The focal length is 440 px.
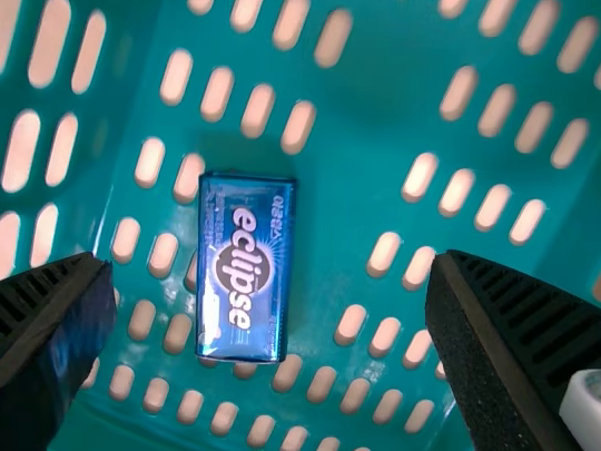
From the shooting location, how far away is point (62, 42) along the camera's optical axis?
0.128 m

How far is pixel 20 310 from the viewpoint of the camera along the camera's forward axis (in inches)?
3.46

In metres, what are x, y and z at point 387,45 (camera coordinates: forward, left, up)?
(0.173, -0.035, 0.072)

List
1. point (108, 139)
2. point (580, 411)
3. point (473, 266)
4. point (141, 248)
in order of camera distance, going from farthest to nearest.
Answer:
point (141, 248), point (108, 139), point (473, 266), point (580, 411)

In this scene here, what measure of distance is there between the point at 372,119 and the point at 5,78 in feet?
0.418

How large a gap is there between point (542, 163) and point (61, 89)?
0.614 feet

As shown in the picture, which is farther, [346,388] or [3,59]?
[346,388]

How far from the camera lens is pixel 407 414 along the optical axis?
21.8 centimetres

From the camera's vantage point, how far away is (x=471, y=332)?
0.087m

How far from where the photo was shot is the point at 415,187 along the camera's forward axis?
188 mm

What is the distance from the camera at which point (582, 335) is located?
79 millimetres

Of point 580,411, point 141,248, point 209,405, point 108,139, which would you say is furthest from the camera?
point 209,405

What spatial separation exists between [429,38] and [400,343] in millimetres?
136

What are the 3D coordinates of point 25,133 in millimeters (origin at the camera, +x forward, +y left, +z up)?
(129, 83, 28)

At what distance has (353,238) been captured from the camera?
19.4cm

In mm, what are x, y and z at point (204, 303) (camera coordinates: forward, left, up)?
(177, 39, -32)

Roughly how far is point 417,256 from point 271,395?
99 mm

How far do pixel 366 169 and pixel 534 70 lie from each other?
0.079 metres

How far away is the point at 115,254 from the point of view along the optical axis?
0.648 feet

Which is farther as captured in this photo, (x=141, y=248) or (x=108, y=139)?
(x=141, y=248)

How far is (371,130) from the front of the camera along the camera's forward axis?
18.2 cm

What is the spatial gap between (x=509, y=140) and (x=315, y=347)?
0.127 m

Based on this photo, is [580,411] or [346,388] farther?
[346,388]
